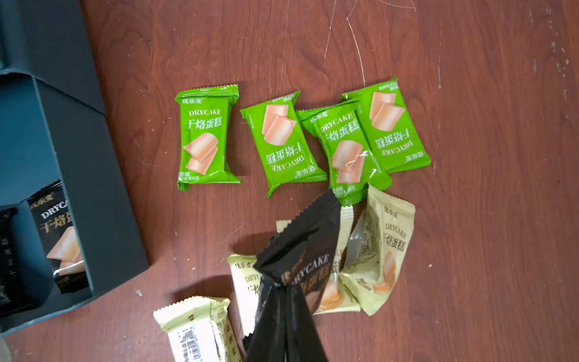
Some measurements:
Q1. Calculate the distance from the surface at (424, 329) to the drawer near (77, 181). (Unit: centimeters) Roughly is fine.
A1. 27 centimeters

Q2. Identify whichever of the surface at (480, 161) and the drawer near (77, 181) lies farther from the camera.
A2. the surface at (480, 161)

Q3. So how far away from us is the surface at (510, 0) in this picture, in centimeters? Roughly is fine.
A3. 21 centimeters

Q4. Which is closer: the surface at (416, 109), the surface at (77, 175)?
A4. the surface at (77, 175)

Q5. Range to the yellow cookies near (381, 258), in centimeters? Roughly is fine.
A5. 16 centimeters

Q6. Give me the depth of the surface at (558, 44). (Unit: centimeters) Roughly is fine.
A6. 21 centimeters

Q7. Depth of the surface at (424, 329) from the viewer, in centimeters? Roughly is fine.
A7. 18 centimeters

